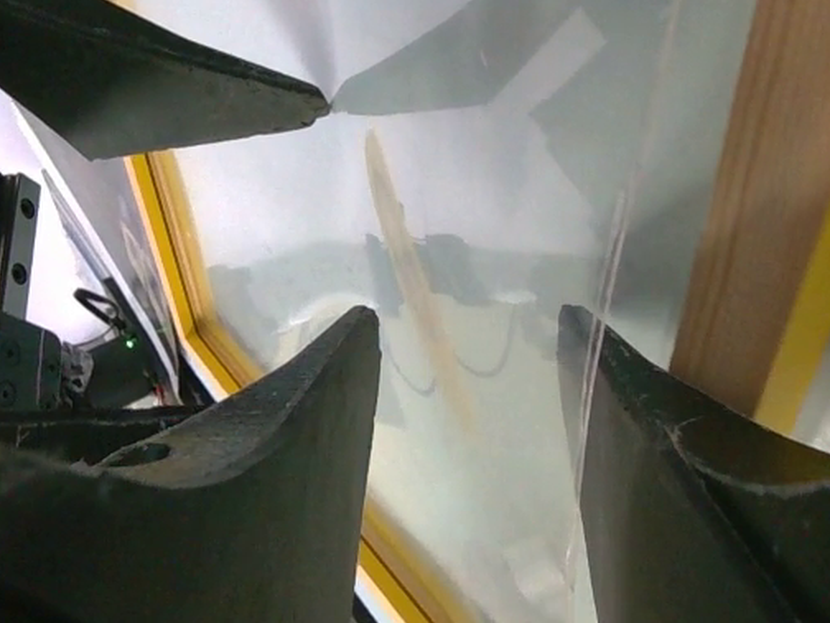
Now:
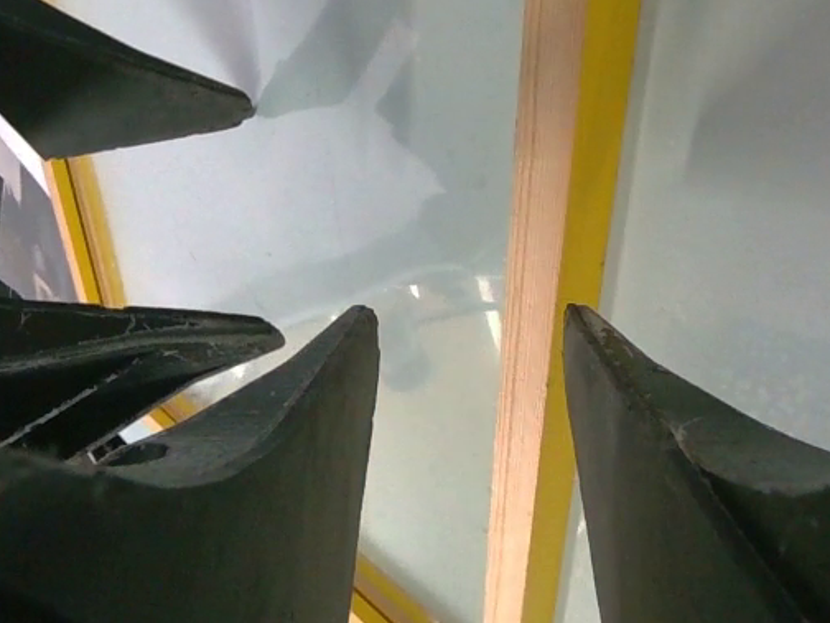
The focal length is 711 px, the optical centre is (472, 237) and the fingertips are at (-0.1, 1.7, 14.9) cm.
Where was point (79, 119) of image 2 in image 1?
[122, 118]
